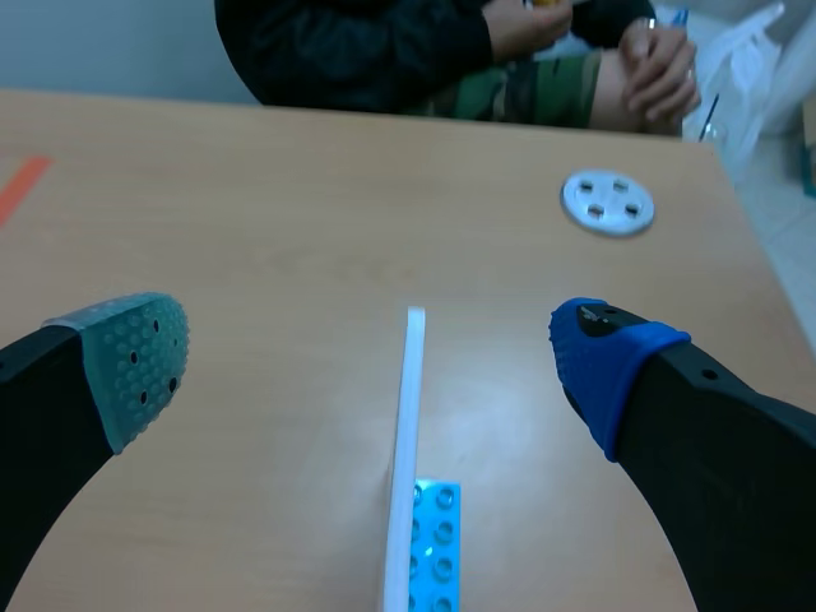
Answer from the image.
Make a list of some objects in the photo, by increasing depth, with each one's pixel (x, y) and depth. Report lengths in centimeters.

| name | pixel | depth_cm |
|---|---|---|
| blue toy brick | [434, 566] | 22.4 |
| red tape strip | [28, 175] | 39.4 |
| white round disc | [604, 202] | 40.6 |

